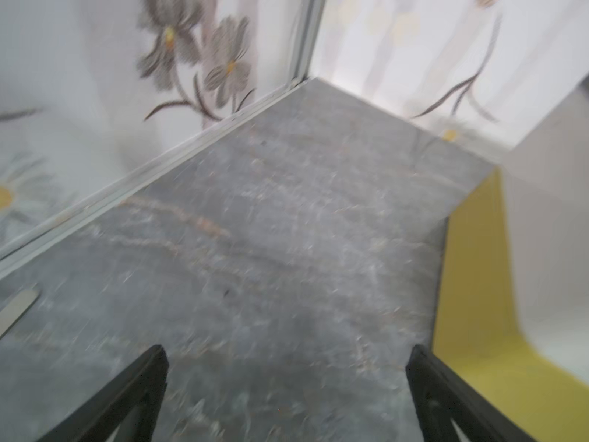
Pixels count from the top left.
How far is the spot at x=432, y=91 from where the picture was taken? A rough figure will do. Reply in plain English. The distance from the camera to the spot at x=432, y=91 comes out to 0.44 m.
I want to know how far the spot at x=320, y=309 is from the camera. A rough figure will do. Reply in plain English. The estimated depth of the spot at x=320, y=309 from the camera is 0.19 m.
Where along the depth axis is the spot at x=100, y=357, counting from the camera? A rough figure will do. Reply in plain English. The camera is separated from the spot at x=100, y=357 by 0.14 m.
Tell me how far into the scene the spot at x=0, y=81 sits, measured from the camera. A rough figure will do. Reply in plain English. The spot at x=0, y=81 lies at roughly 0.15 m from the camera.
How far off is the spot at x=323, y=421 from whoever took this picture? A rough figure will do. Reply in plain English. Along the camera's viewing axis, the spot at x=323, y=421 is 0.15 m out.
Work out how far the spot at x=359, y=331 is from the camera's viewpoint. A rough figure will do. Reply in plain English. From the lens, the spot at x=359, y=331 is about 0.19 m away.
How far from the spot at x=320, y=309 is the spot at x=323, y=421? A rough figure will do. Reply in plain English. The actual distance between the spot at x=323, y=421 and the spot at x=320, y=309 is close to 0.06 m.
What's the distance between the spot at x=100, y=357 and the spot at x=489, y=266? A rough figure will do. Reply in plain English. The estimated distance from the spot at x=489, y=266 to the spot at x=100, y=357 is 0.25 m.
